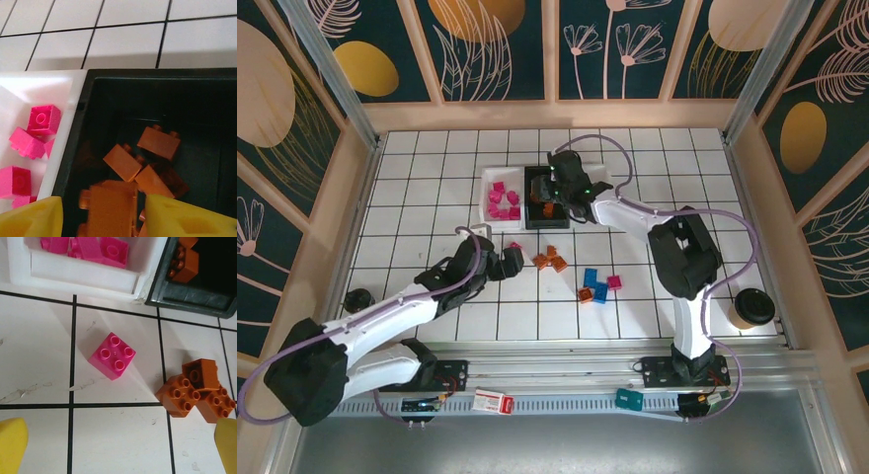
[INFO] the black rectangular tray at pixel (167, 85) distance (gripper tips) (m): 0.099
[INFO] the orange brick at pixel (110, 225) distance (gripper tips) (m): 0.013
